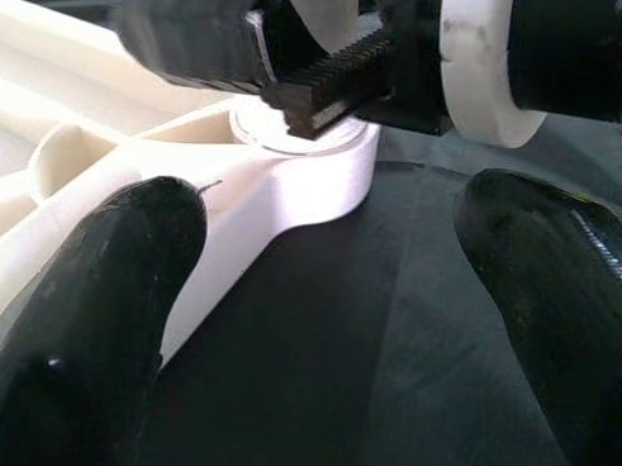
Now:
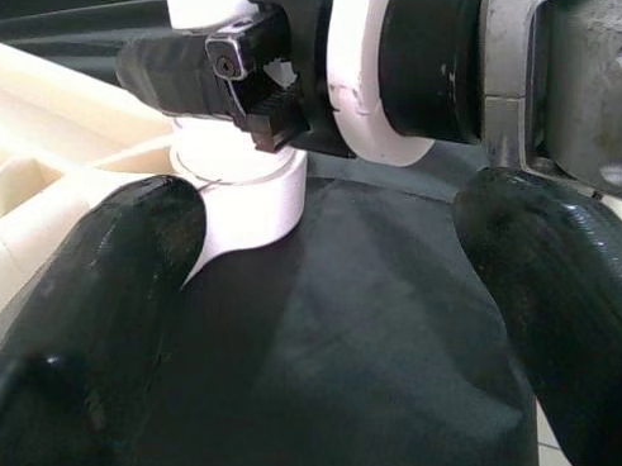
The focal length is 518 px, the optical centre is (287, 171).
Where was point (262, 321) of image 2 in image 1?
[339, 335]
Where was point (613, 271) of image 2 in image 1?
on the gripper
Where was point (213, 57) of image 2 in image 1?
moved
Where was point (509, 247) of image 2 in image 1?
on the gripper
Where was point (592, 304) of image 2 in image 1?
on the gripper
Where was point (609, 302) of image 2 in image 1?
on the gripper
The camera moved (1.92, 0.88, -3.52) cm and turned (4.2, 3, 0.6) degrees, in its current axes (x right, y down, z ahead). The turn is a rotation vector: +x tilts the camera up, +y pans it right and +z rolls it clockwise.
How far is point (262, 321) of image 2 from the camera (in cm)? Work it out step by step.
Match in image 1: (339, 335)
Lens distortion: small
Corrected for the turn = (339, 335) rotated by (-4.2, -3, -0.6) degrees = (315, 377)
Shift in y = 377 − 321 = 56 px
Pixels from centre = 377 − 171 = 206 px
Depth = (focal length × move down − pixels from centre × move ahead) / shift = (518 × 0.88 − 206 × (-3.52)) / 56 = (455.84 − (-725.12)) / 56 = 1180.96 / 56 = 21.1 cm
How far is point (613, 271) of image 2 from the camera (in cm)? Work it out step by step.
Match in image 1: it moves with the camera, so can't triangulate
Depth ≈ 6.1 cm
